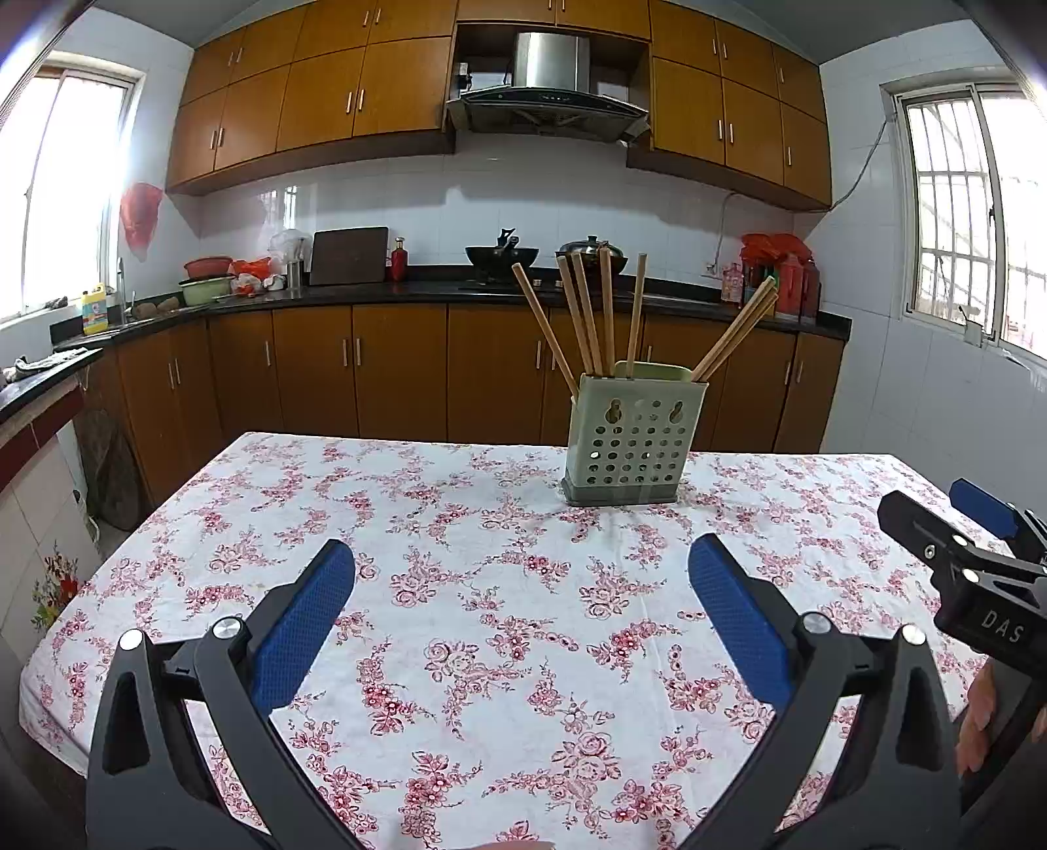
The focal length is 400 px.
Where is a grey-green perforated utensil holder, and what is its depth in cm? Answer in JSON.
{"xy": [634, 426], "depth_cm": 39.2}
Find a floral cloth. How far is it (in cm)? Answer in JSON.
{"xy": [521, 668], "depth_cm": 23.2}
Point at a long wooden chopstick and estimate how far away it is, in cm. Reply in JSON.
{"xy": [580, 272], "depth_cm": 29.5}
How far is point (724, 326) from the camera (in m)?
1.528
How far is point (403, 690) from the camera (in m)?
0.205
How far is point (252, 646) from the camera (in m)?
0.063
